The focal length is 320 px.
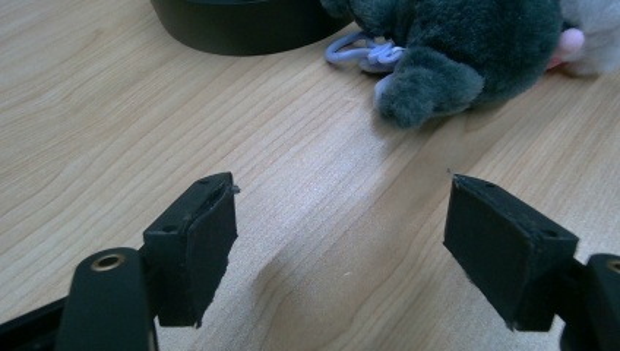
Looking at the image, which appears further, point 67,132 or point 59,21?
point 59,21

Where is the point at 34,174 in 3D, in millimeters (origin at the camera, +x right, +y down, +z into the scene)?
(-131, -1, 150)

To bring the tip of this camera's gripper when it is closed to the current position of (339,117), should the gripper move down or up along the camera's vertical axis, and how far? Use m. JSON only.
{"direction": "up", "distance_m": 0.035}

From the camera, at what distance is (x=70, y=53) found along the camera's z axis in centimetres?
19.9

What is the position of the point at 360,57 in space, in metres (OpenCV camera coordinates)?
(0.025, -0.059, 0.158)

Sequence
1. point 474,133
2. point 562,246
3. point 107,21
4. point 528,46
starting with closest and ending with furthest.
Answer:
1. point 562,246
2. point 528,46
3. point 474,133
4. point 107,21

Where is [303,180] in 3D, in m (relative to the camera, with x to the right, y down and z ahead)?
(-0.003, 0.002, 0.136)

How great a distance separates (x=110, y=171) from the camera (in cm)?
14.7

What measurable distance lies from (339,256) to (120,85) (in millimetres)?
156

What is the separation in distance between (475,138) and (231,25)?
0.134 metres

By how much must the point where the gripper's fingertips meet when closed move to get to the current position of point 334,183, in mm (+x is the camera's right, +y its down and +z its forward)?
(0, -4, 20)

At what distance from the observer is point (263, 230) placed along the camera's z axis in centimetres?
12.6

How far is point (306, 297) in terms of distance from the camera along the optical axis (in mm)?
111

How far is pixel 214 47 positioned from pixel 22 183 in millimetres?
116

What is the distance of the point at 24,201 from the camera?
0.468ft

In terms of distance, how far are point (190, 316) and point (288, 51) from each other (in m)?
0.151

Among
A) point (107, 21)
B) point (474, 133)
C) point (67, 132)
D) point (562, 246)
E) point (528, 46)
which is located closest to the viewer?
point (562, 246)

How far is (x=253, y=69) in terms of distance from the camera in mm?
176

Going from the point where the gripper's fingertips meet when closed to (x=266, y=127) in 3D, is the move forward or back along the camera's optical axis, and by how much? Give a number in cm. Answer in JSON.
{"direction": "forward", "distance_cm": 3.9}

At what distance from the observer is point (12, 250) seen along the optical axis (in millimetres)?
130

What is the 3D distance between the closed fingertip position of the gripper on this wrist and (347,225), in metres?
0.016

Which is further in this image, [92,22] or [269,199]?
[92,22]

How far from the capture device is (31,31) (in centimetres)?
21.5

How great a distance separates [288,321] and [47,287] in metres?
0.094

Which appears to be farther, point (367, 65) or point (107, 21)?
point (107, 21)

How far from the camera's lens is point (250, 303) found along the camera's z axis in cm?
11.1

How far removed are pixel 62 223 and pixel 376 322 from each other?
0.135m
